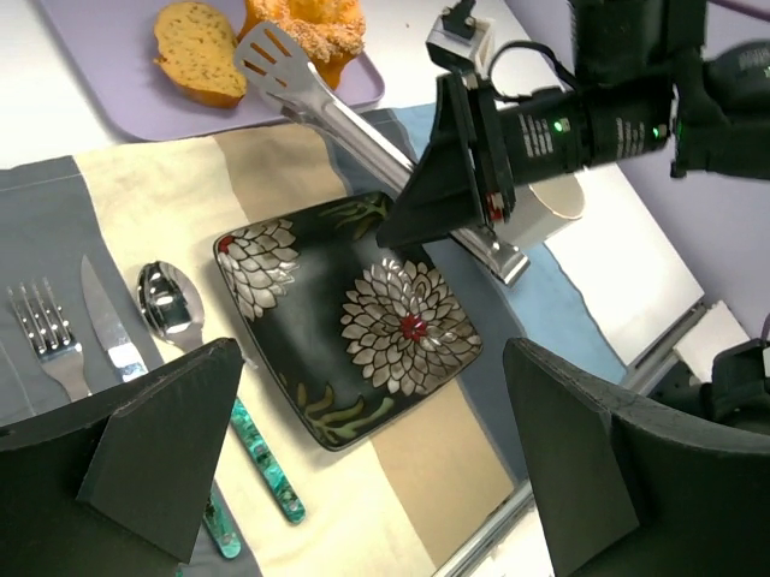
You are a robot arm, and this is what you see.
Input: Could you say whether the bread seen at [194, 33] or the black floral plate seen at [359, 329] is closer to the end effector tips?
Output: The black floral plate.
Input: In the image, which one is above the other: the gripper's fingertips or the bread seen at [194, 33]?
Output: The bread seen at [194, 33].
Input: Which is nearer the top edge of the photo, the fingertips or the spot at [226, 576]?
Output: The fingertips.
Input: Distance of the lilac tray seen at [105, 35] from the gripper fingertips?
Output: 17.5 inches.
